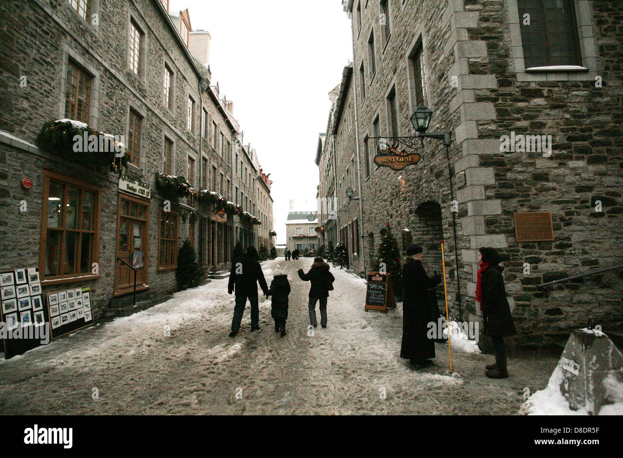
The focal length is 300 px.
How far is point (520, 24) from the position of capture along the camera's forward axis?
19.5 feet

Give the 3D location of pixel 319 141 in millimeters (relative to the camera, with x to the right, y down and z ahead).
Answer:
(1033, -10773, 36969)

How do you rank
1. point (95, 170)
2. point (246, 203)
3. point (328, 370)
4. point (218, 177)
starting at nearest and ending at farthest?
point (328, 370) < point (95, 170) < point (218, 177) < point (246, 203)

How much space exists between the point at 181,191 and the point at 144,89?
3.51 m

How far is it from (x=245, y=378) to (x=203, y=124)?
51.3ft

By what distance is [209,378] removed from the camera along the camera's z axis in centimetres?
406

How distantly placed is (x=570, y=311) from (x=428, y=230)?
342 cm

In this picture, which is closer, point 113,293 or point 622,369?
point 622,369

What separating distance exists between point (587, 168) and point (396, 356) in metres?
4.97

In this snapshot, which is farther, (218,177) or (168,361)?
(218,177)

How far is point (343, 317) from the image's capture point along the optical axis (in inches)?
292

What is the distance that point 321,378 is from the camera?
13.3 ft

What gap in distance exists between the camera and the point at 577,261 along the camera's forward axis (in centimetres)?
540

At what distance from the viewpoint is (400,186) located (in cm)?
909

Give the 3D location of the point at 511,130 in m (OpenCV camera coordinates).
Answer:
(3.70, -1.84, 5.57)

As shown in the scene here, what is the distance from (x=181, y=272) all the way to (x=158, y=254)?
175cm

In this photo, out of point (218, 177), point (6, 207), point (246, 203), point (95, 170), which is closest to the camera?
point (6, 207)

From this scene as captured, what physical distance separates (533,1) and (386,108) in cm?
462

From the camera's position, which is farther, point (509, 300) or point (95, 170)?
point (95, 170)

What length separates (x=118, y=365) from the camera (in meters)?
4.57

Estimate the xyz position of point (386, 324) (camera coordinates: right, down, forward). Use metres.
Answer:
(1.69, 2.13, 6.73)

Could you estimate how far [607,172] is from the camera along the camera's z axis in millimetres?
5551

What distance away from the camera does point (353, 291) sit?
11.2 metres
